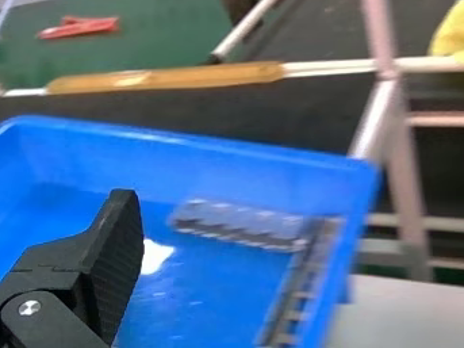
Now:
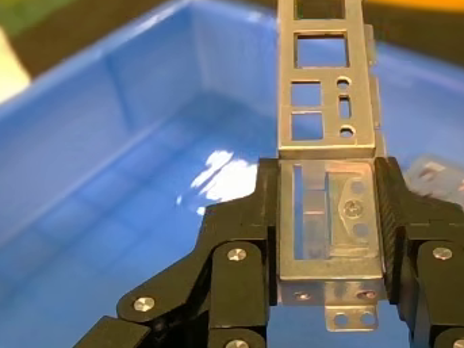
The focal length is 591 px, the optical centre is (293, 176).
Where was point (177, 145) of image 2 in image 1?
[22, 226]
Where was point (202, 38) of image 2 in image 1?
[31, 145]
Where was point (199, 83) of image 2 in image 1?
[33, 178]
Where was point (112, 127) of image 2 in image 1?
out of view
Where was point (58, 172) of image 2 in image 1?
out of view
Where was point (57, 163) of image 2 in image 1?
out of view
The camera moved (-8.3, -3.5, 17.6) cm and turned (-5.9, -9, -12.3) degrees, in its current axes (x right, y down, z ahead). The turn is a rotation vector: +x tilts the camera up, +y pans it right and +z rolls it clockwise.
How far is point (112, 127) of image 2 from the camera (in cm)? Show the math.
Same point in image 1: out of view, so can't triangulate
Estimated depth ≈ 37.7 cm
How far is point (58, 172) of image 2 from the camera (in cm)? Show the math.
Same point in image 1: out of view, so can't triangulate
Estimated depth ≈ 35.3 cm
